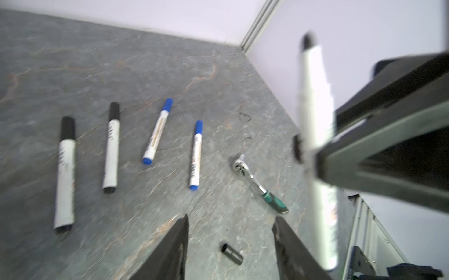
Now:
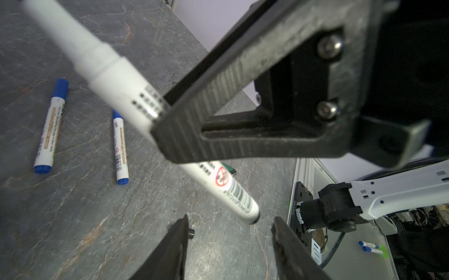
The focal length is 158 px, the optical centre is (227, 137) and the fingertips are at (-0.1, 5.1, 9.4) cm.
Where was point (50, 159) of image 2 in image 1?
[153, 155]
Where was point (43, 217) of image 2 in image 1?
[139, 198]
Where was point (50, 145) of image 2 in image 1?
[155, 144]
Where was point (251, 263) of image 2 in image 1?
out of view
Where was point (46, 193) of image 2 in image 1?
[144, 180]
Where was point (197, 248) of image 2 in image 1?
[242, 277]
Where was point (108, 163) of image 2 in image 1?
[185, 169]
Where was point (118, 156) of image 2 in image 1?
[194, 165]
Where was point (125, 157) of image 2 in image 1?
[199, 168]
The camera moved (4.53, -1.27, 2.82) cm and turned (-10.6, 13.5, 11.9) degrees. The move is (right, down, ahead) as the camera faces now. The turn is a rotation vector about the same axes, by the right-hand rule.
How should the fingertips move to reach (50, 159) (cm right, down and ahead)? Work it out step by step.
Same point in image 1: (153, 155)
Lens distortion: small
Without the rotation = (153, 155) rotated by (10.6, -13.5, -11.9) degrees = (106, 147)
Parallax in x = 106 - 50 = 56 px
Pixels from centre = 106 - 227 = -121 px
Depth = (focal length * move right - pixels from centre * move ahead) / parallax = (158 * 4.53 - (-121) * 2.82) / 56 = (715.74 - (-341.22)) / 56 = 1056.96 / 56 = 18.9 cm
Right of the camera ~ -21.3 cm
Down from the camera ~ 2.4 cm
Offset = (right, down, depth) - fingertips = (-21.3, 2.4, 18.9) - (-0.1, 5.1, 9.4) = (-21.2, -2.7, 9.5) cm
Between the fingers? no
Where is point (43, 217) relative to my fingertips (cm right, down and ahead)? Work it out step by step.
Same point in image 1: (139, 198)
Lens distortion: small
Without the rotation = (139, 198) rotated by (10.6, -13.5, -11.9) degrees = (105, 196)
Parallax in x = 105 - 43 = 62 px
Pixels from centre = 105 - 227 = -122 px
Depth = (focal length * move right - pixels from centre * move ahead) / parallax = (158 * 4.53 - (-122) * 2.82) / 62 = (715.74 - (-344.04)) / 62 = 1059.78 / 62 = 17.1 cm
Right of the camera ~ -20.0 cm
Down from the camera ~ 8.1 cm
Offset = (right, down, depth) - fingertips = (-20.0, 8.1, 17.1) - (-0.1, 5.1, 9.4) = (-19.9, 3.0, 7.7) cm
Between the fingers? no
